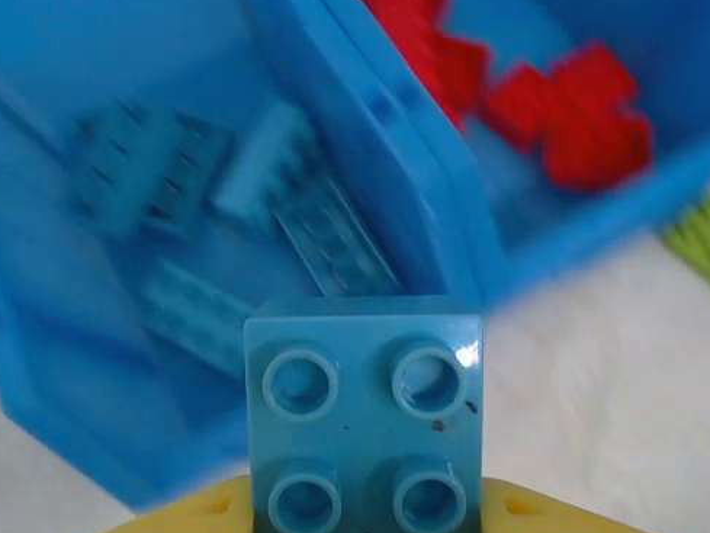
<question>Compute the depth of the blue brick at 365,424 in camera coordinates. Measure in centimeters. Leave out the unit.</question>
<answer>7.4</answer>
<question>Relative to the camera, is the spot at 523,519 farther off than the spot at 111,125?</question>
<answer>no</answer>
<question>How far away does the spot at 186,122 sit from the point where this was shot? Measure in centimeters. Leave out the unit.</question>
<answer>29.9</answer>
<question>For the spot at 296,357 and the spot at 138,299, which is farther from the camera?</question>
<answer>spot at 138,299</answer>
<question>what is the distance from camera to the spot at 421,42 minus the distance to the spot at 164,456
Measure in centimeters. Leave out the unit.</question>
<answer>4.1</answer>
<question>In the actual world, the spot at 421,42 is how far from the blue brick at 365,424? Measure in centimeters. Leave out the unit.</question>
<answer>21.6</answer>
